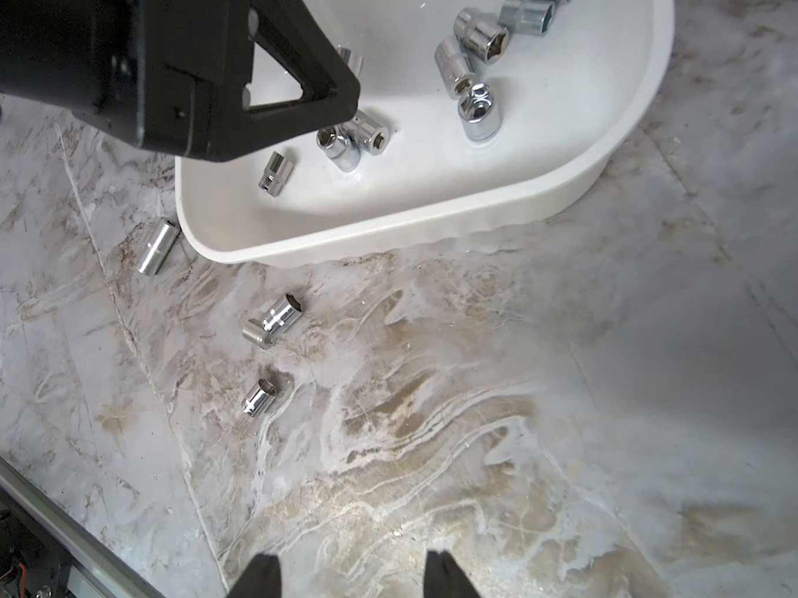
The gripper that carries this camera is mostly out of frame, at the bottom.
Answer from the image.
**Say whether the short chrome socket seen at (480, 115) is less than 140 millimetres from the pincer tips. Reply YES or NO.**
NO.

